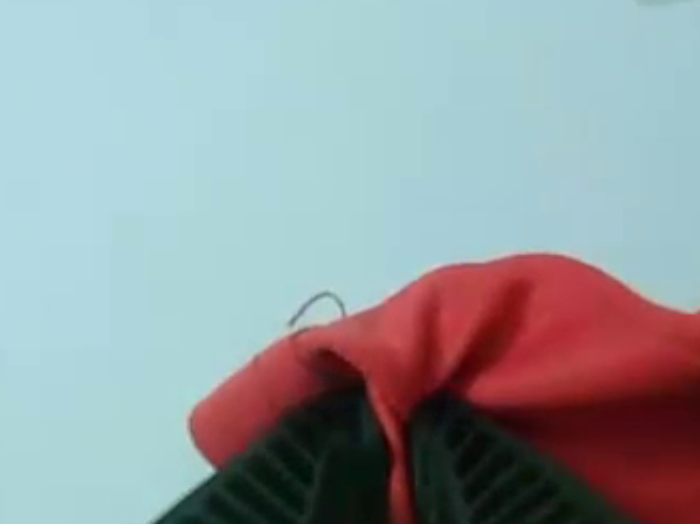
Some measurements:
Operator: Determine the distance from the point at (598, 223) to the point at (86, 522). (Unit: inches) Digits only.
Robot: 13.2
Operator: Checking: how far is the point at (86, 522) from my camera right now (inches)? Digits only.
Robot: 22.1
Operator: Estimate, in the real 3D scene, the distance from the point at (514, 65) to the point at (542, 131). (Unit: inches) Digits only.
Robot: 1.6
